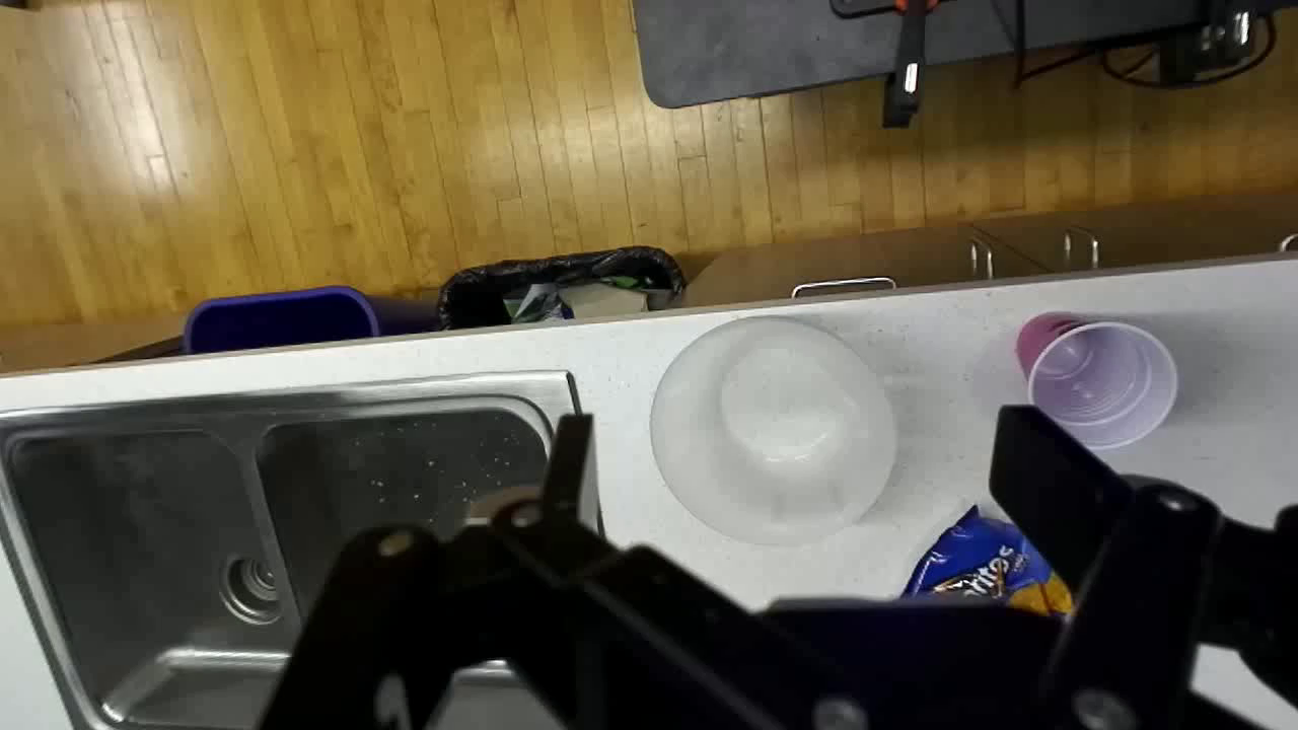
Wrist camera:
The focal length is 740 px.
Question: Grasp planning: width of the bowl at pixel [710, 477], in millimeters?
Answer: I'd estimate 214 mm.

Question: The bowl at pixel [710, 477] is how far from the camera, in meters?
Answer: Roughly 0.698 m.

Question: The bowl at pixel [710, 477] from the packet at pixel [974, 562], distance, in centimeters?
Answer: ~24.6 cm

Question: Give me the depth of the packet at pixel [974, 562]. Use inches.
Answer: Depth: 26.2 in.

